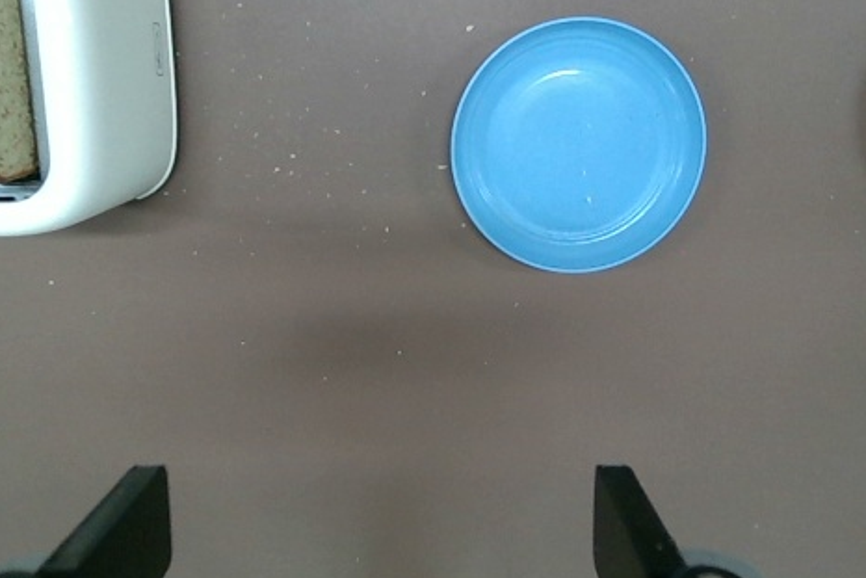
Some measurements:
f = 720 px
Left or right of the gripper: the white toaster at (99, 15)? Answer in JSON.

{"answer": "left"}

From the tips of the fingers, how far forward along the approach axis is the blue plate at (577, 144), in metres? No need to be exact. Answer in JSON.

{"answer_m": 0.42}

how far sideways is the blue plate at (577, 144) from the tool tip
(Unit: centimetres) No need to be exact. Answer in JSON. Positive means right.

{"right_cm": 13}

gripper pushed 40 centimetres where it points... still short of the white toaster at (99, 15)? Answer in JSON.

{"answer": false}

